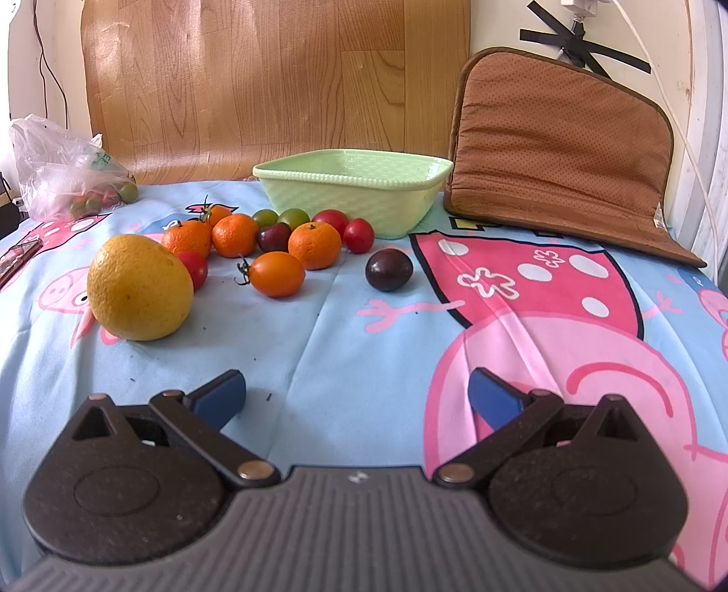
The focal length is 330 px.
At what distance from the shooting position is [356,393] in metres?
0.15

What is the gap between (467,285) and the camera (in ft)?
0.74

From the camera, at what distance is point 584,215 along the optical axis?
1.194 ft

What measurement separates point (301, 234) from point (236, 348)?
97 mm

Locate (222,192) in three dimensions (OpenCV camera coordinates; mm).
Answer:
(-184, -139, 432)

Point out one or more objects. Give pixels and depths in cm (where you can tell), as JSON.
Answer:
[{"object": "orange tomato", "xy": [276, 273], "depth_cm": 20.4}, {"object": "lone dark plum", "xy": [389, 269], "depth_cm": 21.2}, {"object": "empty pale green basket", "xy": [355, 194], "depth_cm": 26.6}, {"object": "phone", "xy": [16, 260]}, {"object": "large yellow-orange citrus", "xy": [139, 287], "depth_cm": 15.1}, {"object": "brown cushion", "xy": [560, 150], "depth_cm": 39.6}]

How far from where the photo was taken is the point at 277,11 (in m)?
0.37

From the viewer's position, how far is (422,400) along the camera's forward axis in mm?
147

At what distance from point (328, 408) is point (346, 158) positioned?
1.180ft

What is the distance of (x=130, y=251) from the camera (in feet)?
0.50

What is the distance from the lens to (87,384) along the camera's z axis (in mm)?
143

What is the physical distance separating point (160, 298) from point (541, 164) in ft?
1.61

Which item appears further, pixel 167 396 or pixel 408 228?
pixel 408 228

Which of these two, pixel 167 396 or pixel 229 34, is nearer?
pixel 167 396

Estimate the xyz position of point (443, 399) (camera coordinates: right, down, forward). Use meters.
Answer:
(0.041, 0.049, 0.147)

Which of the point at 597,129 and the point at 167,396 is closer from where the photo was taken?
the point at 167,396

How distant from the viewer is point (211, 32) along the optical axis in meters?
0.40

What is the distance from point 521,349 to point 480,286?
65 mm
